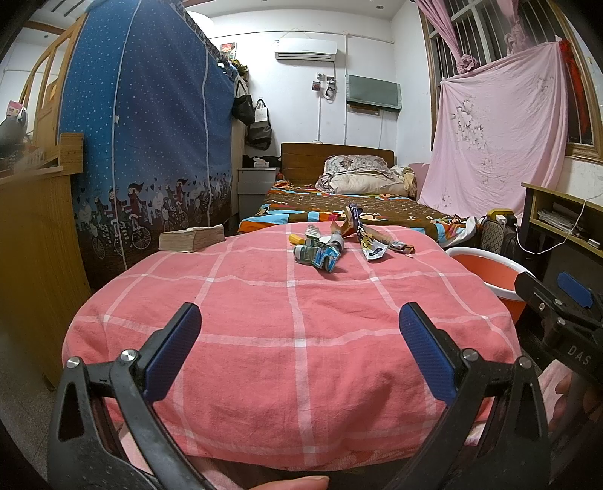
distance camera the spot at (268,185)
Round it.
About 94 inches.
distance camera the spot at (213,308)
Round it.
About 9 inches.
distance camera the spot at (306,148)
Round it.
About 105 inches.
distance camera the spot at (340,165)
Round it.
About 94 inches.
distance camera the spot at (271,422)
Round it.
About 5 inches.
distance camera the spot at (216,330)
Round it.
About 8 inches.
